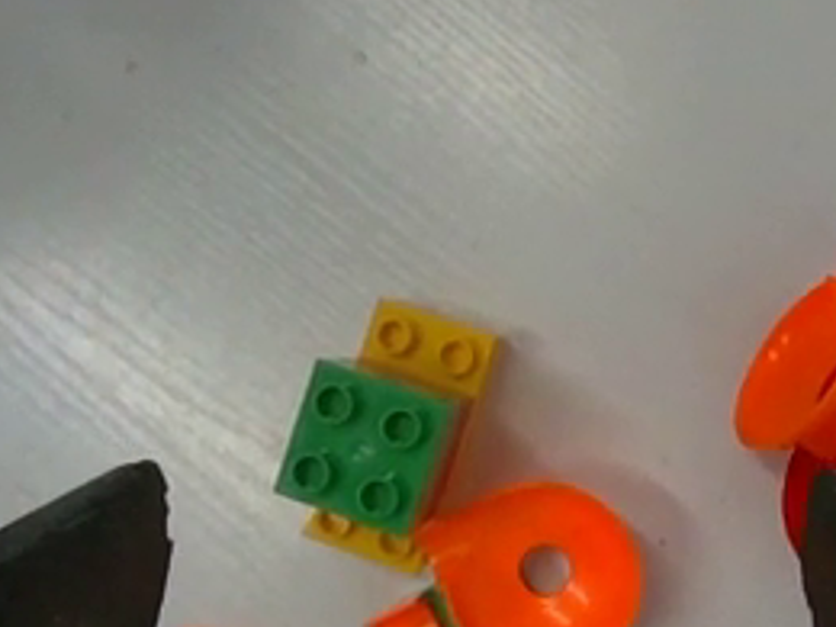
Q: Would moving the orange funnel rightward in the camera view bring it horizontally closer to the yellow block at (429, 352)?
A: no
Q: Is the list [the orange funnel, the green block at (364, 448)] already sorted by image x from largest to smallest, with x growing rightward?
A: yes
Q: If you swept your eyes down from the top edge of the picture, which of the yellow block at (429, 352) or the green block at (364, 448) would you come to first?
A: the yellow block
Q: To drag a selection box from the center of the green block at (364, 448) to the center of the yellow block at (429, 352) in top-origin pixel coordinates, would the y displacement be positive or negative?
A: negative
